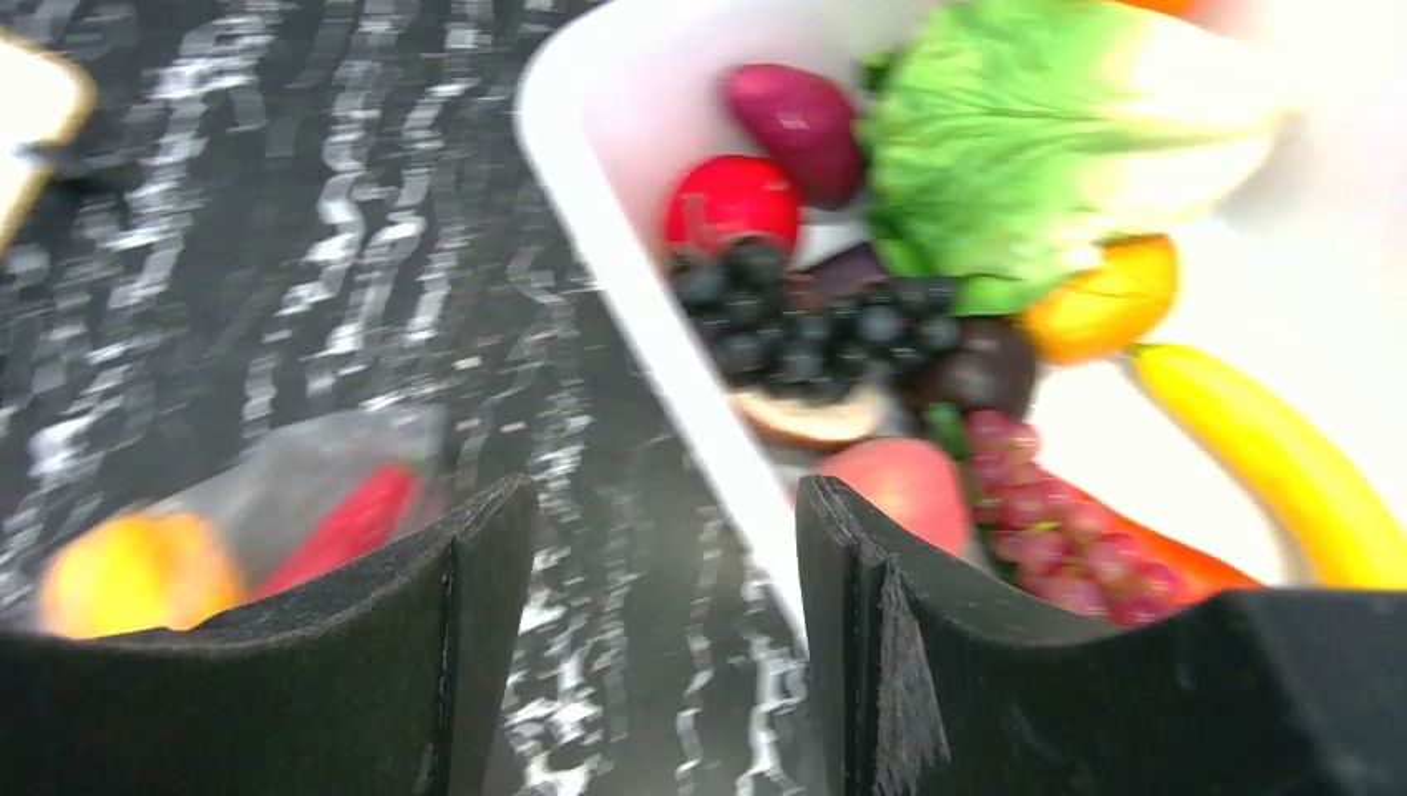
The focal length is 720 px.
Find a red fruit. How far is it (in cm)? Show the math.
Position in the image: (735, 199)
Opposite edges: (667, 205), (800, 205)
Size in pixels = 800 - 667 = 133 px
Actual size ≈ 6.3 cm
Distance = focal length * actual size / size in pixels = 720 * 6.3 / 133 = 34.1 cm
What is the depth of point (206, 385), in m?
0.43
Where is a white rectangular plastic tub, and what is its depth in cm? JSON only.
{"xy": [1291, 297], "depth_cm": 34.7}
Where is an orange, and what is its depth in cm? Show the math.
Position in the image: (1105, 307)
Opposite edges: (1042, 357), (1175, 249)
Size in pixels = sqrt((1175 - 1042)^2 + (357 - 249)^2) = 171 px
Actual size ≈ 7.6 cm
Distance = focal length * actual size / size in pixels = 720 * 7.6 / 171 = 32.0 cm
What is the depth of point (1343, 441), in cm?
34.1
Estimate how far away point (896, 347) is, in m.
0.33
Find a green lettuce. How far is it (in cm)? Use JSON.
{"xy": [1072, 120], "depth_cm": 28.7}
